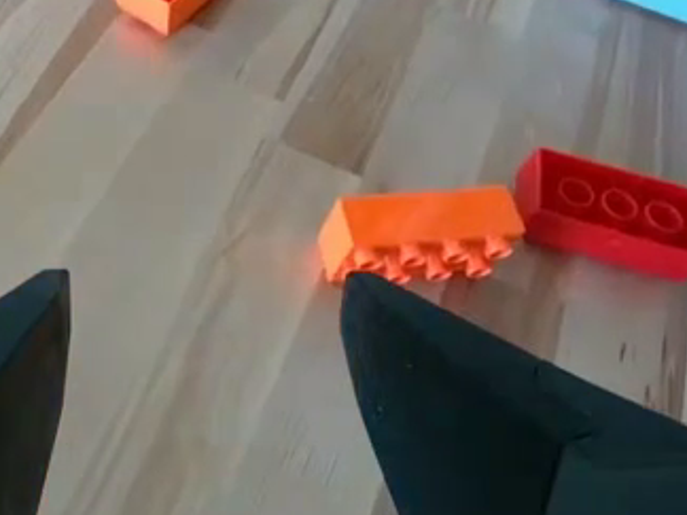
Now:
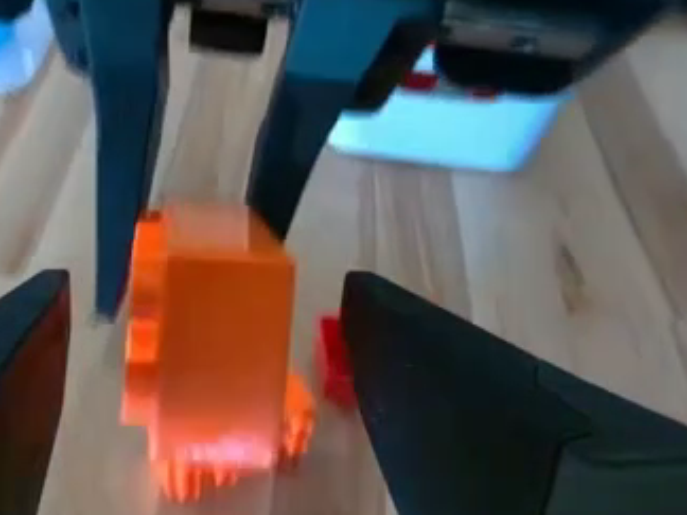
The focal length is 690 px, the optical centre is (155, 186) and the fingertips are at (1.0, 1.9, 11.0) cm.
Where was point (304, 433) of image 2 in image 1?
[500, 253]
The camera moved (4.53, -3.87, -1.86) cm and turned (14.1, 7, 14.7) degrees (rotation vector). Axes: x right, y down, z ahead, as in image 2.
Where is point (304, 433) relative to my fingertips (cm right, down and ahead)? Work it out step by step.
In image 1: (500, 253)
Lens distortion: small
Without the rotation = (500, 253) rotated by (-14.1, -7, -14.7) degrees = (439, 342)
Shift in x = 439 − 304 = 135 px
Pixels from centre = 439 − 155 = 284 px
Depth = (focal length × move right − pixels from centre × move ahead) / shift = (690 × 4.53 − 284 × (-1.86)) / 135 = (3125.7 − (-528.24)) / 135 = 3653.94 / 135 = 27.1 cm
Right of the camera = (x − centre x) × depth / focal length = (304 − 155) × 27.1 / 690 = 5.9 cm
Down from the camera = (y − centre y) × depth / focal length = (433 − 186) × 27.1 / 690 = 9.7 cm
From the fingertips = (right, down, depth) − fingertips = (5.9, 9.7, 27.1) − (1.0, 1.9, 11.0) = (4.9, 7.8, 16.1) cm
Is that point where the fingertips would close? no
